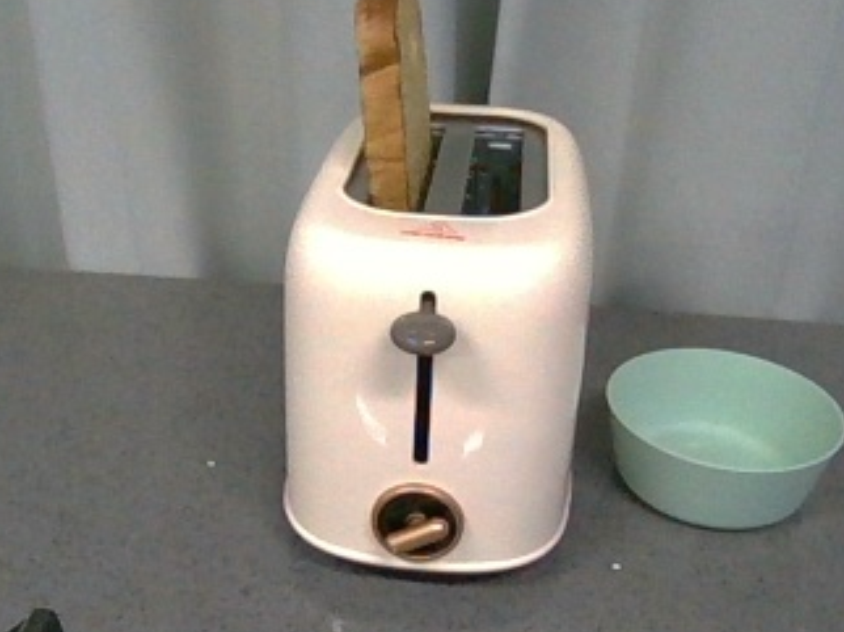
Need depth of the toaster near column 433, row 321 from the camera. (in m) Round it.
Estimated at 0.38 m.
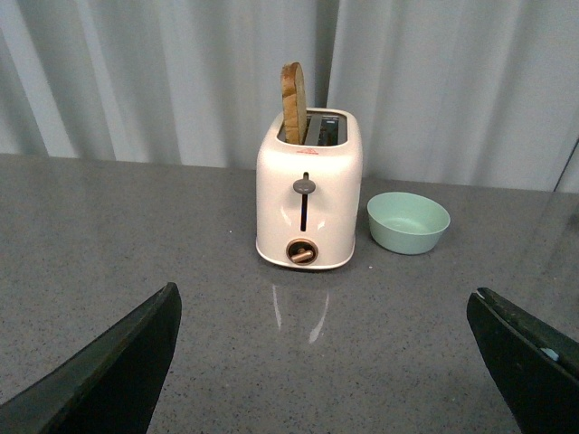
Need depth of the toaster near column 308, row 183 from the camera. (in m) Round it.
Estimated at 0.38 m.
